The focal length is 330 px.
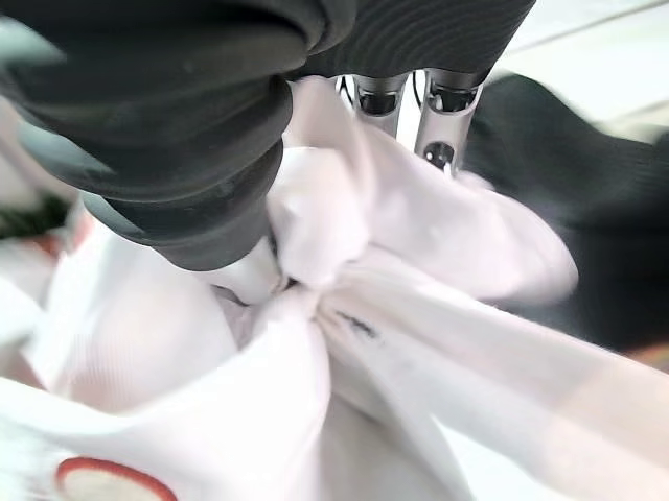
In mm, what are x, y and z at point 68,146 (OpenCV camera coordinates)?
(-44, -21, 58)

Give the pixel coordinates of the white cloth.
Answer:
[345,304]

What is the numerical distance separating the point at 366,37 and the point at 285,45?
3.9cm

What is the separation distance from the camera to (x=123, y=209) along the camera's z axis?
0.07 meters

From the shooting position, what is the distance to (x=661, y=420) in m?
0.10

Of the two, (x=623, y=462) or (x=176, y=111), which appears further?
(x=623, y=462)

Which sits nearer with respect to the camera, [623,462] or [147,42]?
[147,42]

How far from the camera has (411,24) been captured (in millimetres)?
79

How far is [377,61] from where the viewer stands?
0.09m

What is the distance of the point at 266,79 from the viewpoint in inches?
2.44

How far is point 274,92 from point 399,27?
40 mm

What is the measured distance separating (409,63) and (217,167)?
66 millimetres

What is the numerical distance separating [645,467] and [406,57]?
0.14m

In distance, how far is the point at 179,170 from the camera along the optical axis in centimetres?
6.0

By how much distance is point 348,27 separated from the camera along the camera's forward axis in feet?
0.20

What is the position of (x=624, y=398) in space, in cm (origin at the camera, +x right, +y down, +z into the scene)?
(9.7, 4.2, 10.4)

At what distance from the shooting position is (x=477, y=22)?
8.3cm
